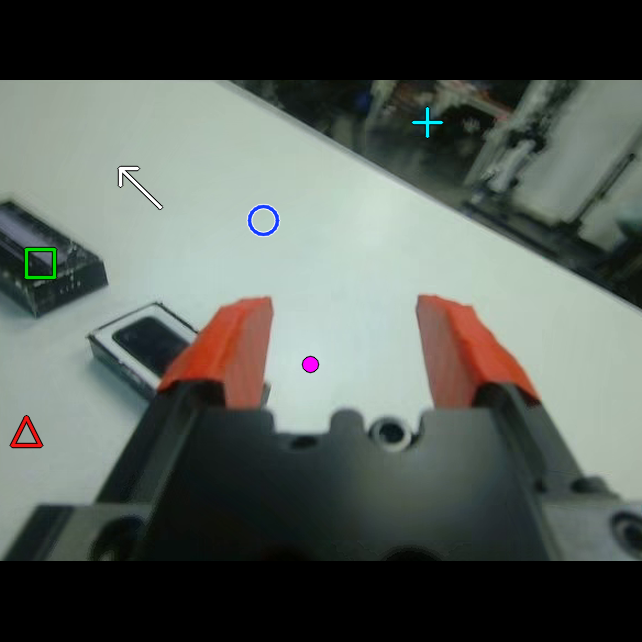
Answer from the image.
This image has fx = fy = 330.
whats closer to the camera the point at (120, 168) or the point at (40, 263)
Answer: The point at (40, 263)
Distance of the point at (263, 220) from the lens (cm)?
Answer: Around 38.8 centimetres
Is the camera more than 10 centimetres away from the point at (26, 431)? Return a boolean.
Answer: True
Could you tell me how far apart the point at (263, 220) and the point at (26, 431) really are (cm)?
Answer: Around 28.9 centimetres
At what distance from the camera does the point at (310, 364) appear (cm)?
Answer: Around 25.0 centimetres
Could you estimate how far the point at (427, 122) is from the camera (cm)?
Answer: Around 337.6 centimetres
